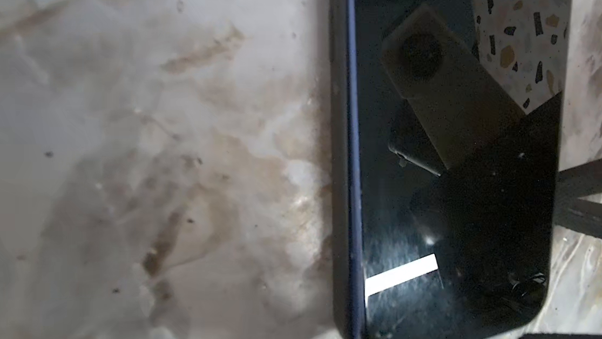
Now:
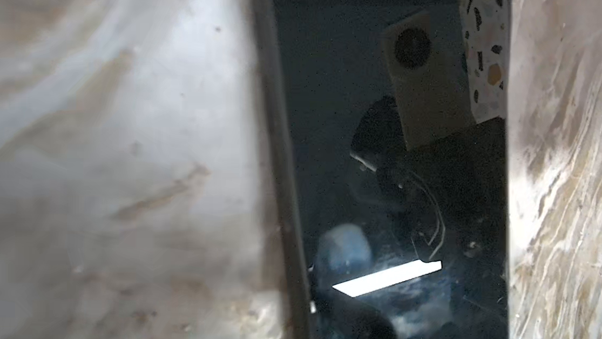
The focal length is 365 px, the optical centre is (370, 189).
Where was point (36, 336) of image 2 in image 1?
[107, 160]
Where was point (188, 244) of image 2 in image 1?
[227, 103]
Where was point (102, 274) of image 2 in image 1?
[156, 117]
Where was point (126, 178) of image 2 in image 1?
[173, 33]
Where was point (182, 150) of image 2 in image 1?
[220, 12]
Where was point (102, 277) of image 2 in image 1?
[156, 120]
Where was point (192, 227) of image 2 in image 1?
[231, 87]
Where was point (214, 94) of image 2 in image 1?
out of view
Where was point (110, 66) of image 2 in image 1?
out of view
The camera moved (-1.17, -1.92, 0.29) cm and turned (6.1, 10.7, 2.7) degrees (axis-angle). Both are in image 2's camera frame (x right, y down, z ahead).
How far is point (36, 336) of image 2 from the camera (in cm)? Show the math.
Same point in image 1: (107, 160)
Lens distortion: small, but non-square pixels can throw off triangulation
Depth ~ 6.4 cm
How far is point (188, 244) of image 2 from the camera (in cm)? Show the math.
Same point in image 1: (227, 103)
Lens distortion: small
Without the rotation = (227, 103) rotated by (-6.1, -10.7, -2.7) degrees = (141, 146)
Parallax in y = 146 - 244 = -98 px
Pixels from centre = 146 - 189 = -43 px
Depth = (focal length * move down - pixels from centre * move ahead) / parallax = (365 * (-1.92) - (-43) * 0.29) / (-98) = (-700.8 - (-12.47)) / (-98) = -688.33 / (-98) = 7.0 cm
